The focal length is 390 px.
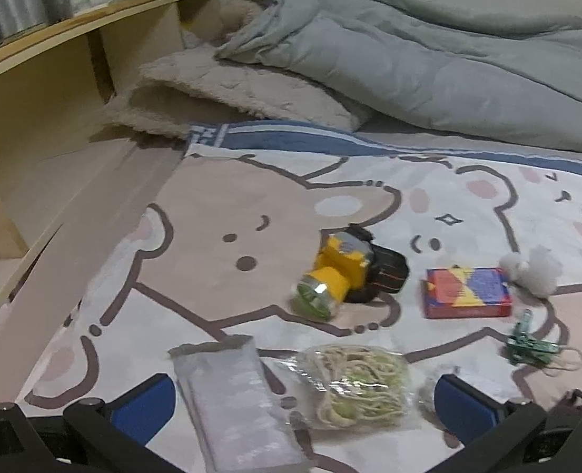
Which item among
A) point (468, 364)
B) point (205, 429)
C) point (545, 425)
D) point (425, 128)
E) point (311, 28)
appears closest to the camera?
point (545, 425)

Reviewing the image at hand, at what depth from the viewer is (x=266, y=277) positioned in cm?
44.4

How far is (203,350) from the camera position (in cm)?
33.9

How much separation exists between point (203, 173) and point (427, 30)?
2.042ft

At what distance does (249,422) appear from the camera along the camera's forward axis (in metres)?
0.28

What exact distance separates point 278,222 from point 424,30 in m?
0.62

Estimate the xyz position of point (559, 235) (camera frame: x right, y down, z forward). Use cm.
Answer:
(37.2, -1.3, 45.8)

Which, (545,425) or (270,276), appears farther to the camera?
(270,276)

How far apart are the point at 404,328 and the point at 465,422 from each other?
28.3cm

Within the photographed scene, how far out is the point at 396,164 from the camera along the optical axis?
0.60 m

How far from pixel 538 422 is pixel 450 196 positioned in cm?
50.7

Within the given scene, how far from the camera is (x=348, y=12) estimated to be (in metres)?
0.79

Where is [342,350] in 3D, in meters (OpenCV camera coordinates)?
(0.045, 0.099, 0.333)

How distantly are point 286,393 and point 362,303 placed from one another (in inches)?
5.59

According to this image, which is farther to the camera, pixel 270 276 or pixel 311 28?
pixel 311 28

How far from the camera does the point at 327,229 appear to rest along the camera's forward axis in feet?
1.70

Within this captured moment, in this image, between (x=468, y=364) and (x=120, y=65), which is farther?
(x=120, y=65)

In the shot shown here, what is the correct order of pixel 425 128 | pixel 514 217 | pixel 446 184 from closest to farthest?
1. pixel 514 217
2. pixel 446 184
3. pixel 425 128

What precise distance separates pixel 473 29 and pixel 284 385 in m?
1.00

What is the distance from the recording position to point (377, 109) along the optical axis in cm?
74.5

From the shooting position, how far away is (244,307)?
1.328 ft

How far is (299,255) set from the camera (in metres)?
0.48

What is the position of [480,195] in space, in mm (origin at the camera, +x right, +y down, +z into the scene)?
(276, -66, 530)
